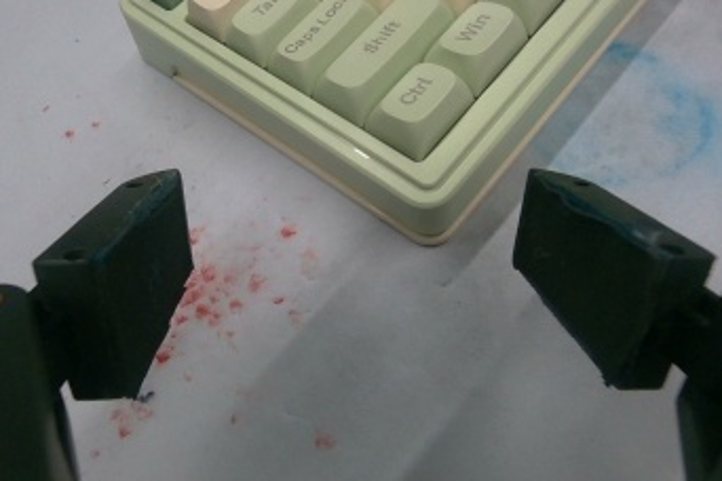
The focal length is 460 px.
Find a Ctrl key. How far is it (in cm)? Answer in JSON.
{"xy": [421, 108], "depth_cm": 10.8}
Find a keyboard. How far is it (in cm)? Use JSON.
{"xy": [400, 74], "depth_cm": 11.9}
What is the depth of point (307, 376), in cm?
11.7
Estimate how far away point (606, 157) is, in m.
0.121
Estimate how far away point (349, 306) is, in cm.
12.3
